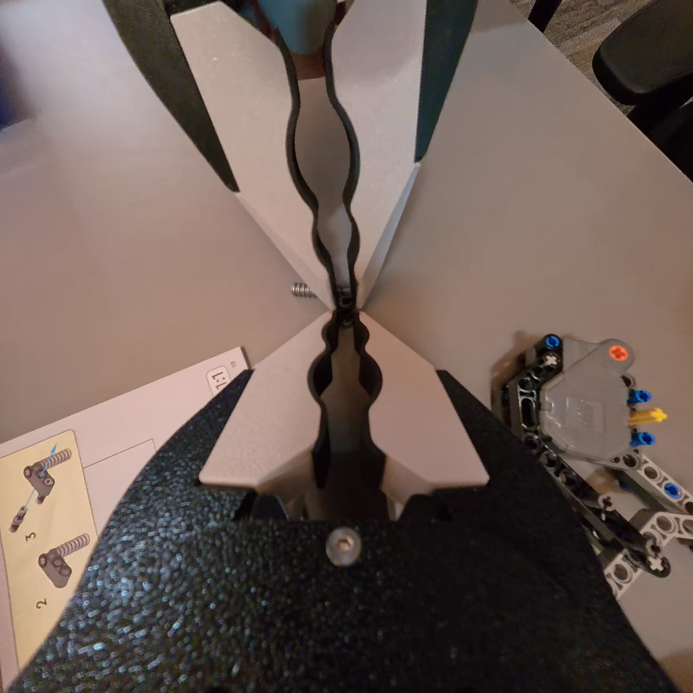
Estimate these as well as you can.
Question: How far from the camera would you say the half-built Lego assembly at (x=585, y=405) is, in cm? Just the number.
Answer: 11.3

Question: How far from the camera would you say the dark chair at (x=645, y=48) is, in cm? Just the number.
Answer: 25.3

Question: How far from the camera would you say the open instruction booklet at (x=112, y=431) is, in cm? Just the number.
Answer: 13.8

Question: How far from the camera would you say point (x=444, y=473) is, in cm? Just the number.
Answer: 6.6

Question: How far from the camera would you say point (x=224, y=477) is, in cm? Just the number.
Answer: 6.4

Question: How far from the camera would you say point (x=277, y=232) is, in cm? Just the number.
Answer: 10.6

